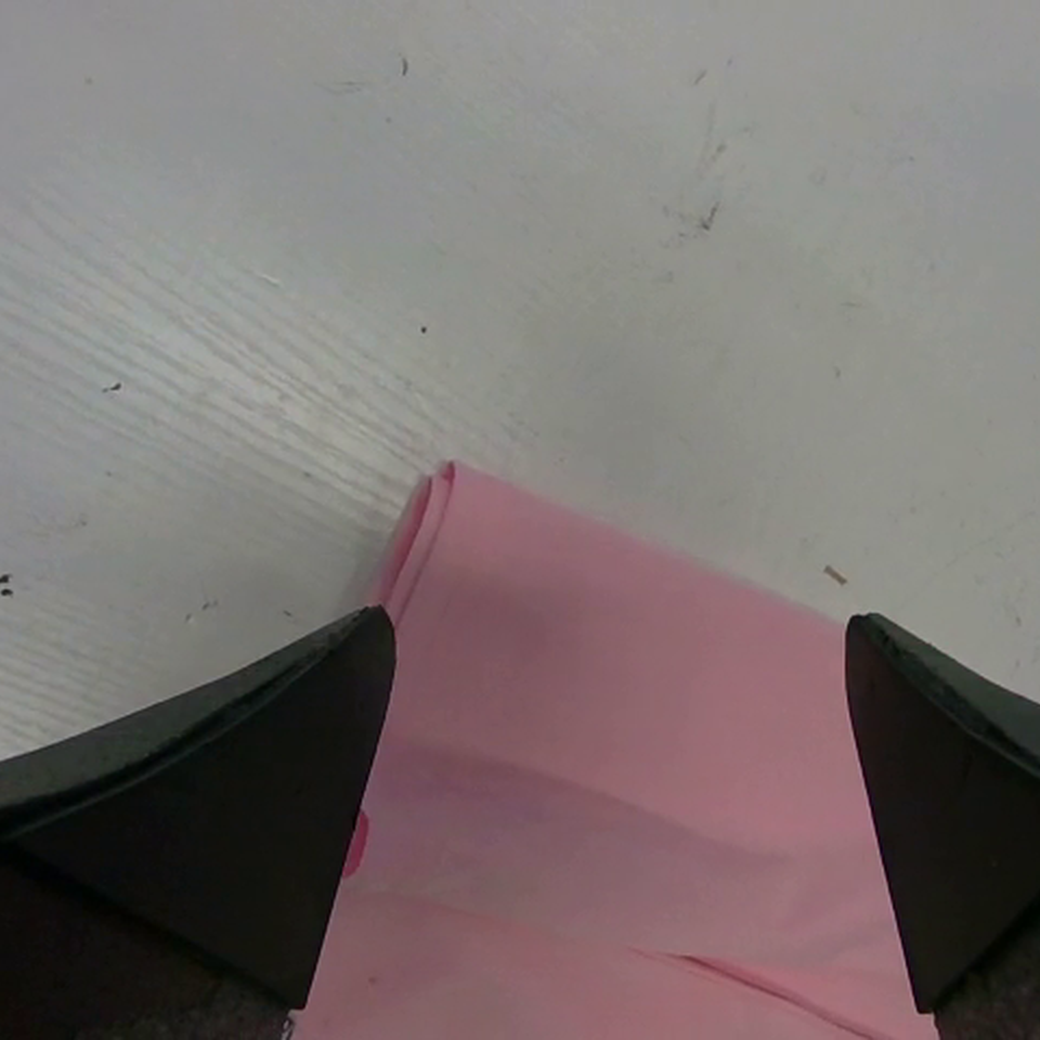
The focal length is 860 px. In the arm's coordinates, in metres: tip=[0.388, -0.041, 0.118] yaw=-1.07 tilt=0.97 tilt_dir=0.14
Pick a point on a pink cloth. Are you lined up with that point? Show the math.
Pink cloth: pixel (618, 843)
Where the gripper would land, going straight down: (476, 588)
Offset right in the image ≈ 0.045 m
Offset up in the image ≈ -0.080 m
Image right, in the arm's axes = (cos(yaw), sin(yaw)) = (cos(-1.07), sin(-1.07)) = (0.480, -0.877)
Image up, in the arm's axes = (-sin(yaw), cos(yaw)) = (0.877, 0.480)
Move = offset right · image right + offset up · image up = 0.045 · (0.480, -0.877) + (-0.080) · (0.877, 0.480) = (-0.049, -0.078) m
Target = tip + move = (0.388, -0.041) + (-0.049, -0.078) = (0.339, -0.119) m
Distance to move = √((-0.049)² + (-0.078)²) = 0.092 m
Lined up (within 0.02 m)? 0.092 ≥ 0.02, so no
